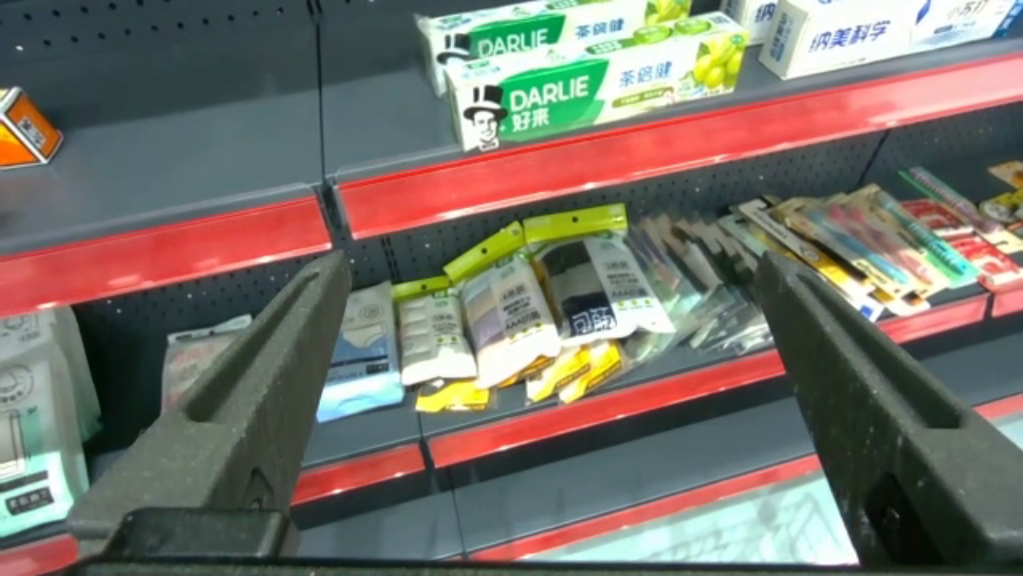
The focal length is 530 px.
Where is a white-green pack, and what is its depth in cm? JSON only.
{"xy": [541, 93], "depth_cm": 36.4}
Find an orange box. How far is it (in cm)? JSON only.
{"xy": [29, 136], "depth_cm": 39.6}
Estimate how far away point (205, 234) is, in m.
0.366
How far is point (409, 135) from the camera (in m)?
0.399
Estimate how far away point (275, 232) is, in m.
0.376
